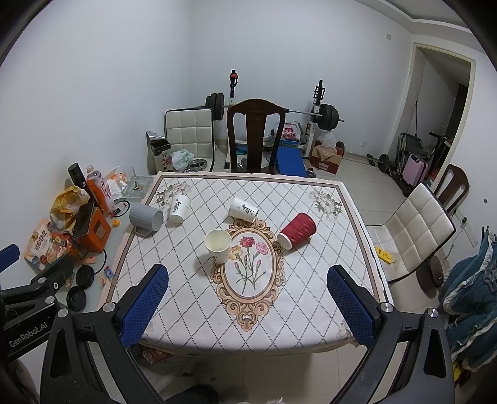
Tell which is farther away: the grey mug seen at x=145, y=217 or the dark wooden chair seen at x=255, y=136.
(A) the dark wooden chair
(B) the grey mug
(A)
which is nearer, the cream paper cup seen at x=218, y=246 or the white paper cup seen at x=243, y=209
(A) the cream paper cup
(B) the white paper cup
(A)
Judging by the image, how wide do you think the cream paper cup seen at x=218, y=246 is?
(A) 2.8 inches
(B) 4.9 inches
(A)
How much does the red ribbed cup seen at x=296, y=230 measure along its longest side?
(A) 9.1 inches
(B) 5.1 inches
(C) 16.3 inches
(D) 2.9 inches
(B)
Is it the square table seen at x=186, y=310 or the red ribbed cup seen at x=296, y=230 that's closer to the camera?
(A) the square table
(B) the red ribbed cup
(A)
